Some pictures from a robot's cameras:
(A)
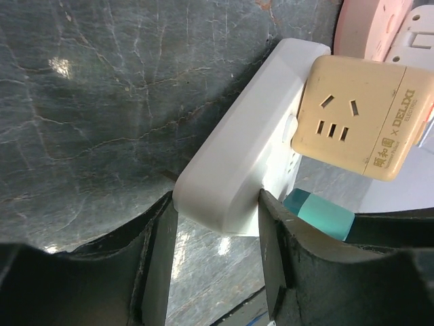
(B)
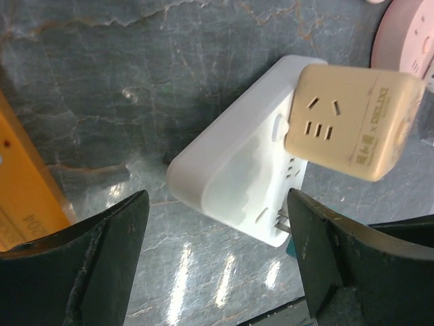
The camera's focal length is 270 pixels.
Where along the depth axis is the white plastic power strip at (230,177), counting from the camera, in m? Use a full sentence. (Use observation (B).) The camera sees the white plastic power strip at (230,177) at a depth of 0.146 m.
